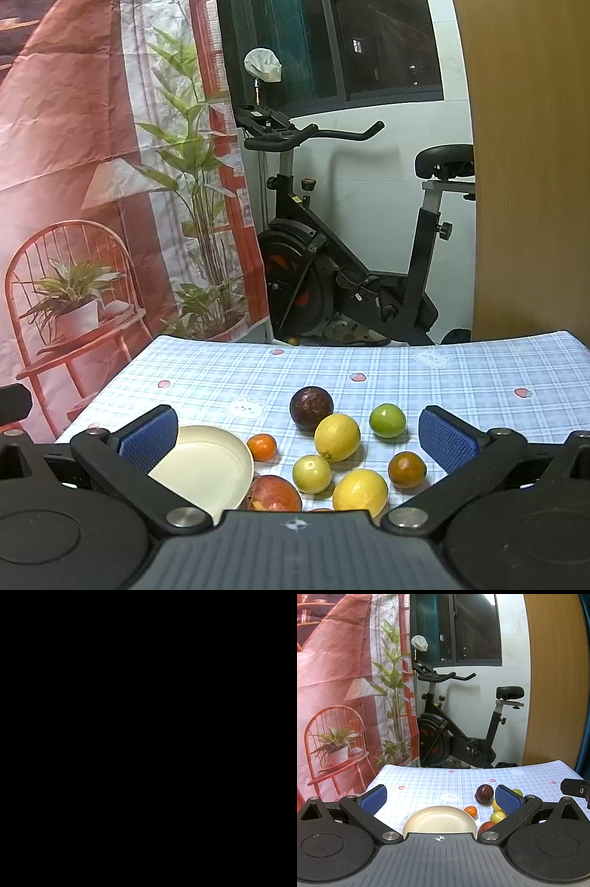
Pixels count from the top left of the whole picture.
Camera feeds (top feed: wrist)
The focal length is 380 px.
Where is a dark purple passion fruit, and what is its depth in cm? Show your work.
Pixel: (311, 409)
Endpoints: (295, 422), (326, 390)
Size in the image = sqrt((326 - 295)**2 + (422 - 390)**2) = 45 px
True size ~ 6.1 cm
Distance = focal length * true size / size in the image = 380 * 6.1 / 45 = 51.5 cm
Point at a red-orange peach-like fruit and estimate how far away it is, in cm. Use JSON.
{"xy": [274, 493], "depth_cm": 35.5}
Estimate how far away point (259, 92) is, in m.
1.617
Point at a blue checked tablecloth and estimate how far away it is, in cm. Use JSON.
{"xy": [477, 386], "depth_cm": 53.0}
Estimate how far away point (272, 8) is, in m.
1.497
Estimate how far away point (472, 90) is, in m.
0.547
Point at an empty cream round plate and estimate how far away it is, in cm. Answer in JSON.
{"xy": [203, 467], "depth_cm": 46.4}
